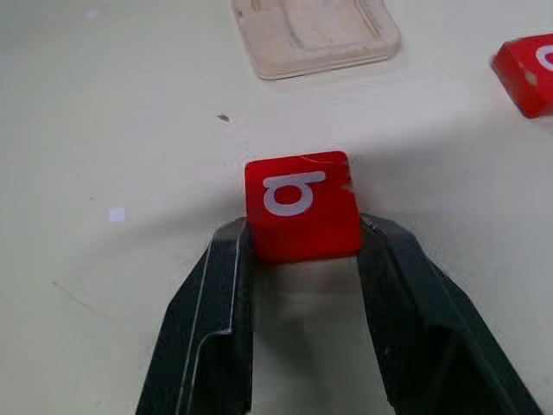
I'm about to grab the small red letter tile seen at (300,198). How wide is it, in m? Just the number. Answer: 0.030
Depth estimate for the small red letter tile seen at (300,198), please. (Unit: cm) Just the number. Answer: 9.5
